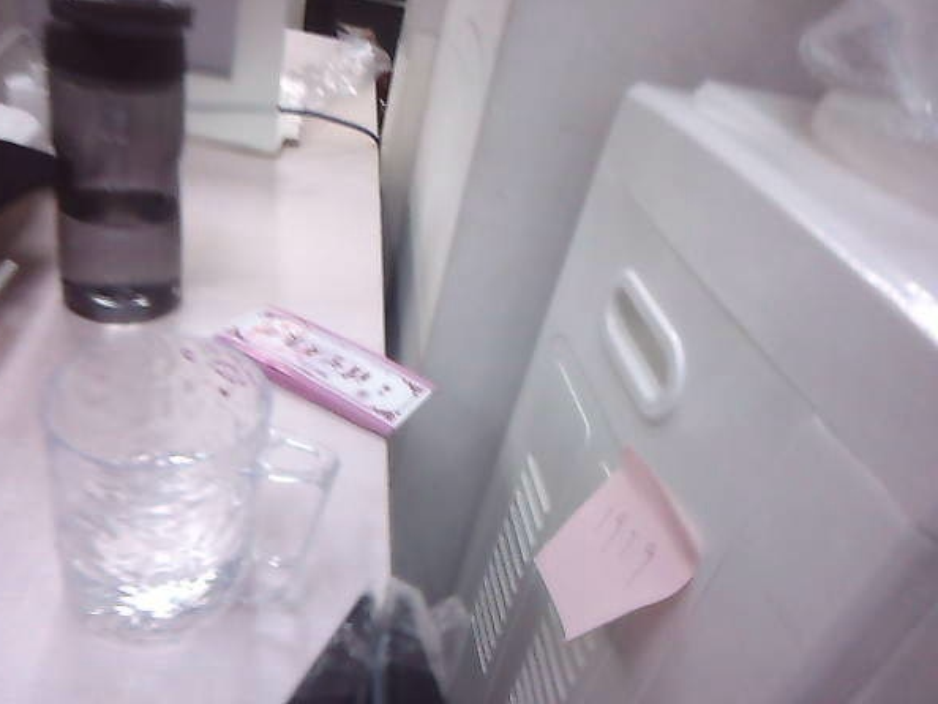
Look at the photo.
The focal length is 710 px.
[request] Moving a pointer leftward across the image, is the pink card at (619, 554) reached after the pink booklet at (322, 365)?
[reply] no
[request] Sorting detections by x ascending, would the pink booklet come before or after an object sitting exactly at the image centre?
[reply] before
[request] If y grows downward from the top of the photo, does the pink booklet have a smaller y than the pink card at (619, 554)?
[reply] yes
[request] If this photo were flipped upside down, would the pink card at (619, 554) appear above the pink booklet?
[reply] yes
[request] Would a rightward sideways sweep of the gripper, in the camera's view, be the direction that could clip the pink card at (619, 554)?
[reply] yes
